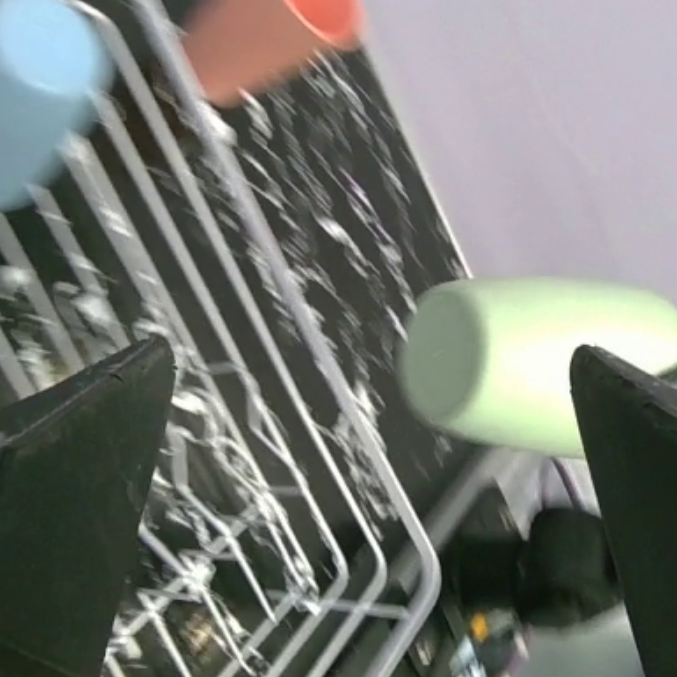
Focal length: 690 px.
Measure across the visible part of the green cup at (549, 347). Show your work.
Real size: about 6.7 cm
Edges: (533, 448), (561, 278)
Size in pixels = sqrt((561 - 533)^2 + (448 - 278)^2) = 172 px
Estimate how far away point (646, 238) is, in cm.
73.7
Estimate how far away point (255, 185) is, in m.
0.553
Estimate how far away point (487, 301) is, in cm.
24.6
